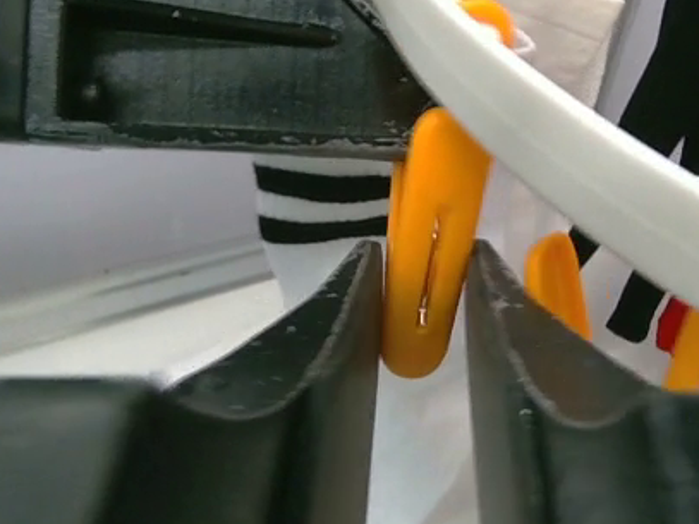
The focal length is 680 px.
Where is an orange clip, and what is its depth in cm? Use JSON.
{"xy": [438, 179], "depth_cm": 11.4}
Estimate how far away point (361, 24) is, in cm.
12.2
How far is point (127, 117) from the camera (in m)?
0.107
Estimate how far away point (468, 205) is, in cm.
11.6
